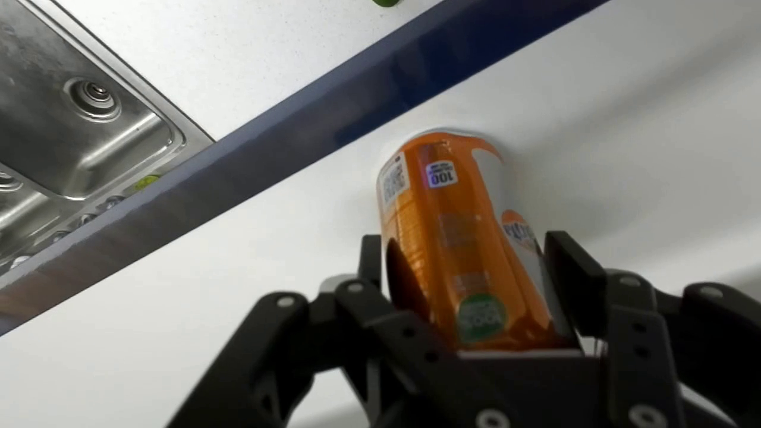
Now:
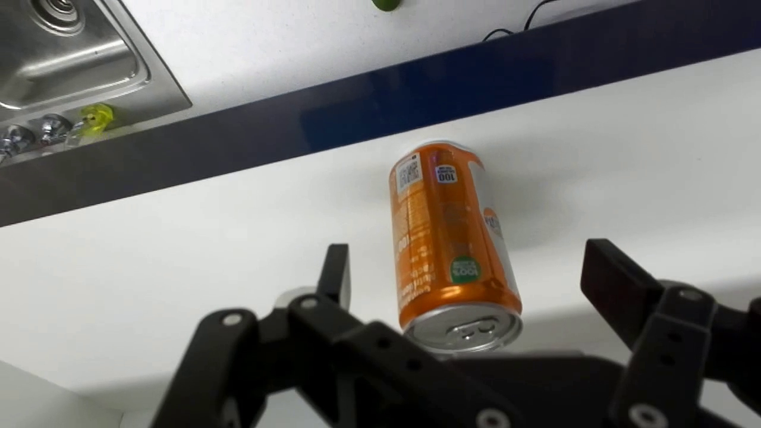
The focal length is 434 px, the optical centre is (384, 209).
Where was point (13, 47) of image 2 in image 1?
[69, 144]
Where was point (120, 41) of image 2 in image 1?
[152, 114]
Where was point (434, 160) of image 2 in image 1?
[425, 158]
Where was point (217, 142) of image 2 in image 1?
[183, 198]
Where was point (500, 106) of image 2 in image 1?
[497, 60]
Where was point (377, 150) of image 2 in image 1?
[353, 162]
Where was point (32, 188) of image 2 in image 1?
[26, 290]
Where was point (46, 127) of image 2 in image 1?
[109, 207]
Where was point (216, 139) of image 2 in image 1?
[183, 195]
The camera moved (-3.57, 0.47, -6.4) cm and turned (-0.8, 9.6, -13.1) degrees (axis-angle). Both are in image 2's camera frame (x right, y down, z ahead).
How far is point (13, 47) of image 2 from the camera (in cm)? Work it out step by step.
Same point in image 1: (69, 144)
Lens distortion: small
With the camera's turn undone = (69, 144) rotated by (0.8, -9.6, 13.1) degrees = (-30, 38)
Shift in x = -30 − 13 = -43 px
Pixels from centre = -30 − 384 = -414 px
Depth = (focal length × move right − pixels from centre × move ahead) ÷ shift = (434 × (-3.57) − (-414) × (-6.4)) ÷ (-43) = (-1549.38 − 2649.6) ÷ (-43) = -4198.98 ÷ (-43) = 97.7 cm
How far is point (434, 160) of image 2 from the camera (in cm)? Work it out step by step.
Same point in image 1: (425, 158)
Lens distortion: small
With the camera's turn undone = (425, 158) rotated by (0.8, -9.6, 13.1) degrees = (364, 154)
Shift in x = 364 − 434 = -70 px
Pixels from centre = 364 − 384 = -20 px
Depth = (focal length × move right − pixels from centre × move ahead) ÷ shift = (434 × (-3.57) − (-20) × (-6.4)) ÷ (-70) = (-1549.38 − 128) ÷ (-70) = -1677.38 ÷ (-70) = 24.0 cm
